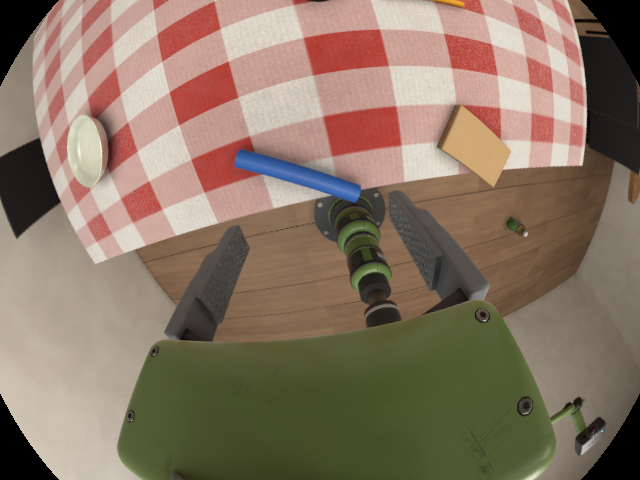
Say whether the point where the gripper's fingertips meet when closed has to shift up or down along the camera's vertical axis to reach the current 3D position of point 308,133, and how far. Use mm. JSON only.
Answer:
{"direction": "up", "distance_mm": 167}

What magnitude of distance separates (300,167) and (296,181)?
2.4 centimetres

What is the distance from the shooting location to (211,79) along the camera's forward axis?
0.26 m

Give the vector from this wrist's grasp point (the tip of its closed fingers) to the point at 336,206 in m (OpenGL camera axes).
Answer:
(0.091, 0.164, -0.969)

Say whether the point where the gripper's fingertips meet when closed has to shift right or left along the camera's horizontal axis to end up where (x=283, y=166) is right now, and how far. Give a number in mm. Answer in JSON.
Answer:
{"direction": "left", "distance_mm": 55}

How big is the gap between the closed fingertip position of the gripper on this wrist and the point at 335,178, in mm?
229

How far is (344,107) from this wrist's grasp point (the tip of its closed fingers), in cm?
26.6

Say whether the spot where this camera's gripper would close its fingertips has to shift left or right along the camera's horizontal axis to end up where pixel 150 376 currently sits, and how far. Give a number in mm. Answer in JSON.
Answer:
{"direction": "left", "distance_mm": 46}

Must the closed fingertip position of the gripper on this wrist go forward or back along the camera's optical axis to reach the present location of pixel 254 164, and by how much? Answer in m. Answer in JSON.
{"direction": "forward", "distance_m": 0.178}

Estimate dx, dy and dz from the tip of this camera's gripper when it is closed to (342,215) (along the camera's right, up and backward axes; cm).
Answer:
(11.5, 10.8, -89.5)

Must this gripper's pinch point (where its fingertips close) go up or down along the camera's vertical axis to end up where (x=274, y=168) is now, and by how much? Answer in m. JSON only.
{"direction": "up", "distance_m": 0.104}

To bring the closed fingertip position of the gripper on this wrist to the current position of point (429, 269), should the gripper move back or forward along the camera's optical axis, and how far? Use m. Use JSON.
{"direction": "back", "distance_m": 0.062}

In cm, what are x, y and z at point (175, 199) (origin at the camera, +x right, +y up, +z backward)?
(-31.1, 8.7, -38.1)

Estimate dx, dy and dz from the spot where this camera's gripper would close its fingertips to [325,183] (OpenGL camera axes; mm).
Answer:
(13, 82, -202)

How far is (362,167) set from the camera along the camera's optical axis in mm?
366

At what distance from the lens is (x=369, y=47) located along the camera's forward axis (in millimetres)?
244

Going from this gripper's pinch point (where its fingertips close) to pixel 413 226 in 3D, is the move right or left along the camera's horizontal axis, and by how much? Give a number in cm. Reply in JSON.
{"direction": "right", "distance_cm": 5.0}

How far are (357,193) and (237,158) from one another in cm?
21.2

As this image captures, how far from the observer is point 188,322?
0.08 metres

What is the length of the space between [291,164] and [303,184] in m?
0.04
